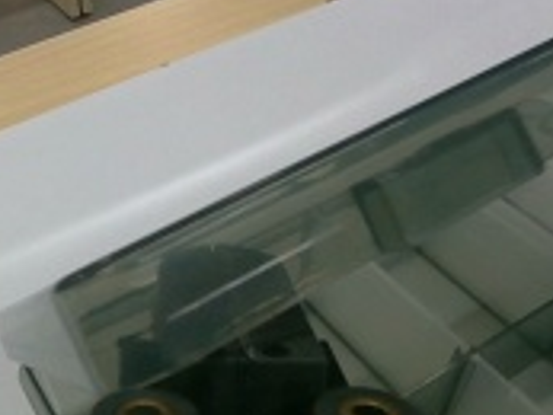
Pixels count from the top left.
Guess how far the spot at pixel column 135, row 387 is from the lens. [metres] approximately 0.075 m
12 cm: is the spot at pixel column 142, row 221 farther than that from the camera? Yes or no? yes
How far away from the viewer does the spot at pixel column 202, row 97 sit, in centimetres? approximately 33.2 cm
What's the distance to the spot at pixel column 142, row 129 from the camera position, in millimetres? approximately 312 mm
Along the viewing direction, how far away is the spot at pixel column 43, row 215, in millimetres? approximately 269 mm
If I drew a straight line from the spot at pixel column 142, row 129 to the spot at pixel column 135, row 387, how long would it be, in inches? approximately 9.8 in
